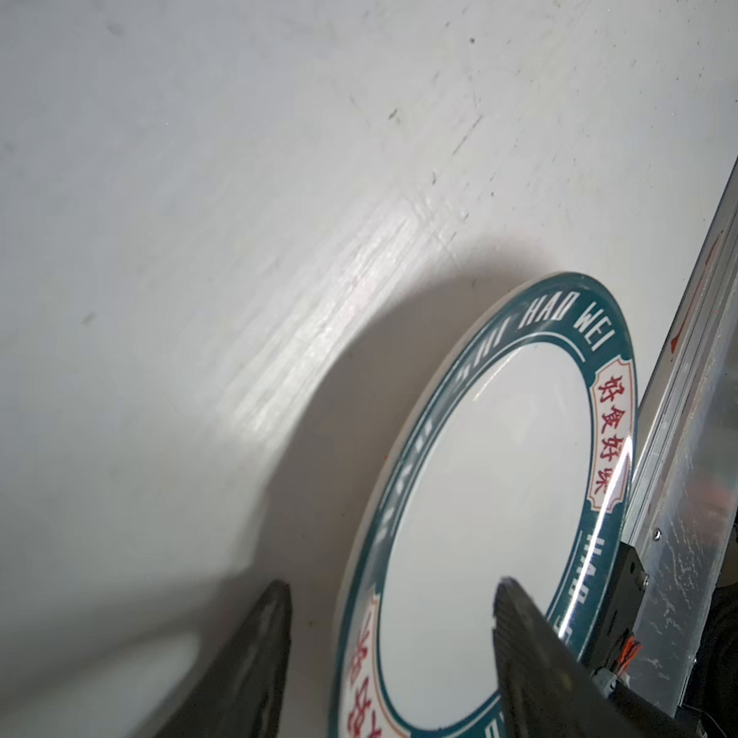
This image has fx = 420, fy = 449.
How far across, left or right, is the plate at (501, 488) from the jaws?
I'd say 4.1 centimeters right.
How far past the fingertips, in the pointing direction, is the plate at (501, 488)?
Around 5.1 centimeters to go.
